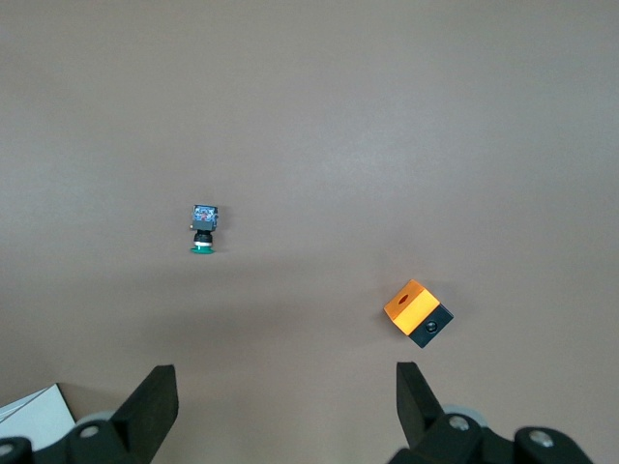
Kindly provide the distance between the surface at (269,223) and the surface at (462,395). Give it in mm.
457

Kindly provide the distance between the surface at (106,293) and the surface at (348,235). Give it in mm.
425

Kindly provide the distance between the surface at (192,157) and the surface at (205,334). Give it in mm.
303

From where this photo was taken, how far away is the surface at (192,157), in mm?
617

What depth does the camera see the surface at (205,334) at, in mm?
645

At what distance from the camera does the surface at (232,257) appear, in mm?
633

